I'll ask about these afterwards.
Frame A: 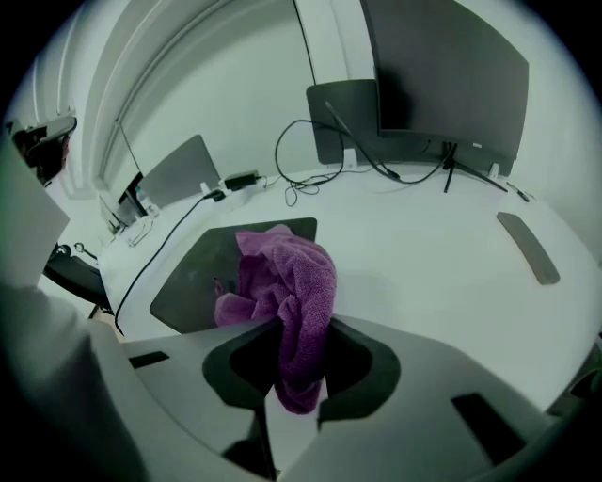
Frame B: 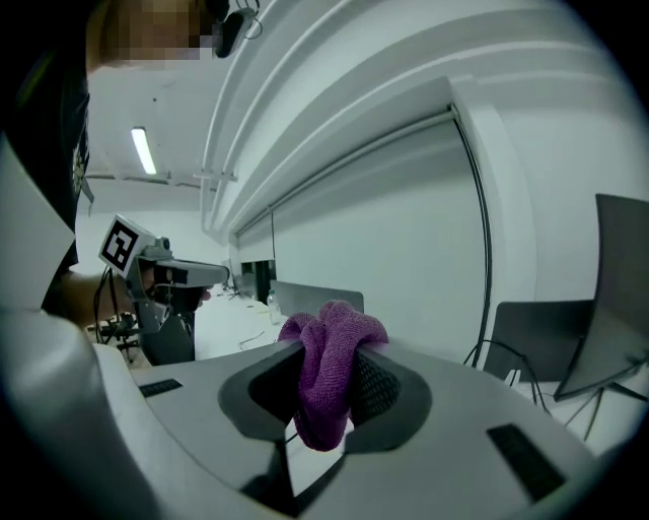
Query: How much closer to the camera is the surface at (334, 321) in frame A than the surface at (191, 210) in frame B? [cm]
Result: 264.2
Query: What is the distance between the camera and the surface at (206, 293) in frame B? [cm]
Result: 21.7
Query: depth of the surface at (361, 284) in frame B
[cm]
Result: 89.2
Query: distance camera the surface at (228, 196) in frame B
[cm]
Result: 186.3
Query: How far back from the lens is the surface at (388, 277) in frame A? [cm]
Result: 14.3
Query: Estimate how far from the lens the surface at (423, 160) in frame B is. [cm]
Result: 57.4
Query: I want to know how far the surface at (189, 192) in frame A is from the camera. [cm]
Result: 60.7
